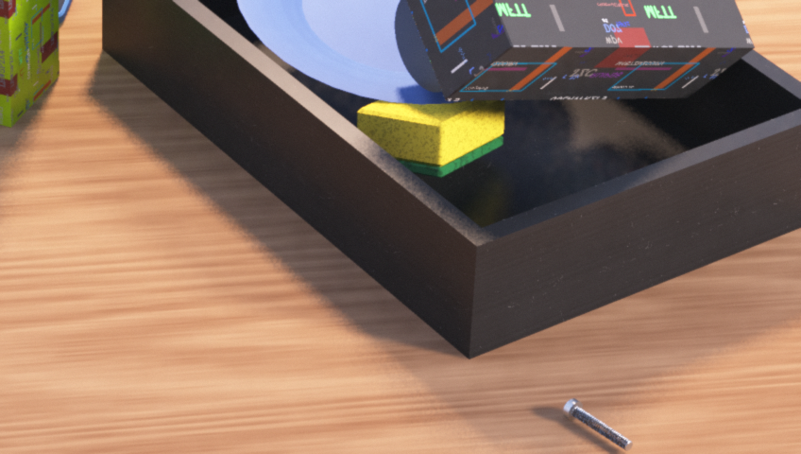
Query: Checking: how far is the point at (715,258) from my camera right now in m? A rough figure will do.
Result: 2.0
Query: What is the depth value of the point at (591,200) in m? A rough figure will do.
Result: 1.9
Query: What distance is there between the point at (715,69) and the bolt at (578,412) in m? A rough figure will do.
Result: 0.3
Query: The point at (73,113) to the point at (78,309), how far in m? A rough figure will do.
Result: 0.2
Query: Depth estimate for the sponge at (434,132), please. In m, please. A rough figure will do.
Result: 2.0
